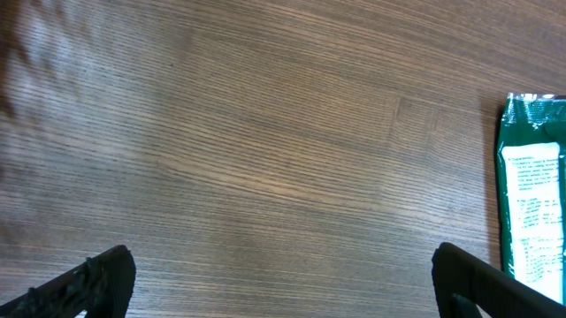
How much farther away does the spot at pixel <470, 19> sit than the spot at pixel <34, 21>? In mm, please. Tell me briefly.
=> The spot at pixel <470, 19> is 65mm farther back.
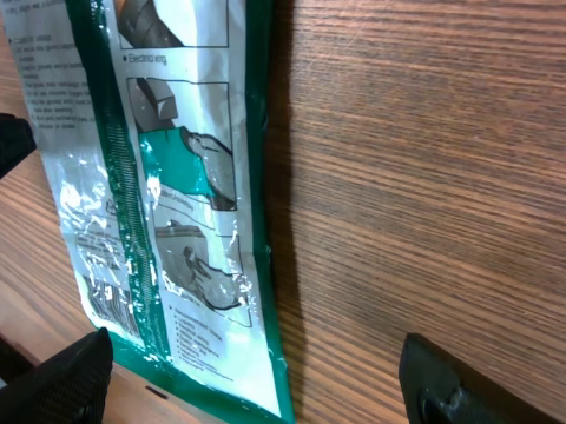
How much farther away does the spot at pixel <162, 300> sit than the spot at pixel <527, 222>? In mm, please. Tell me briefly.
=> The spot at pixel <162, 300> is 66mm farther back.
